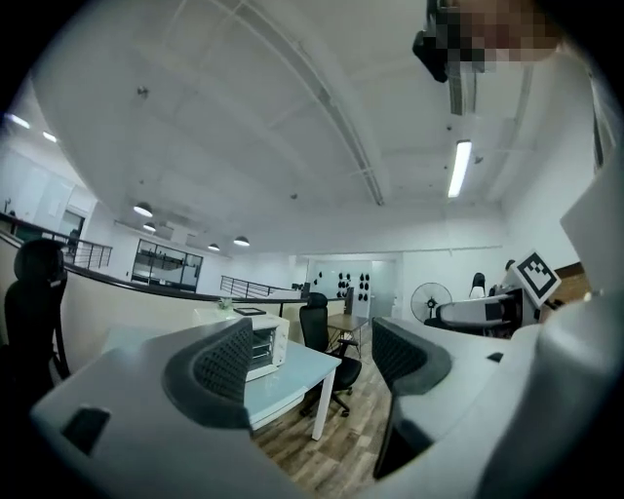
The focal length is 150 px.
Query: How much distance separates the camera from the spot at pixel (412, 231), in meters? Just the number.
Result: 3.05
Query: As seen in the photo, which lies farther from the camera: the spot at pixel (376, 179) or the spot at pixel (296, 185)?
Result: spot at pixel (296, 185)
Query: depth of the spot at pixel (407, 271)
Use meters. Just the number.
Result: 2.97
